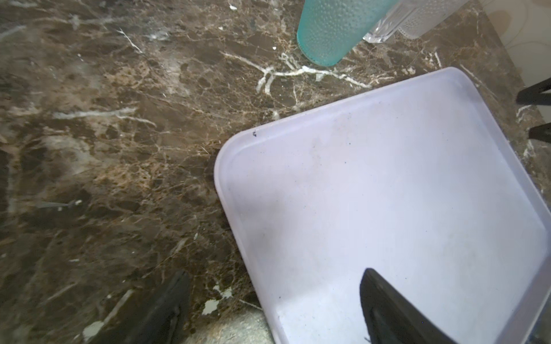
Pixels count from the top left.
Seen from the wrist camera, the tall blue tumbler sits off the gripper axis vertically, at twelve centimetres up.
The lateral correction needed for the tall blue tumbler is to the right.
The forward distance from the fingertips along the gripper's axis to the tall blue tumbler is fourteen centimetres.
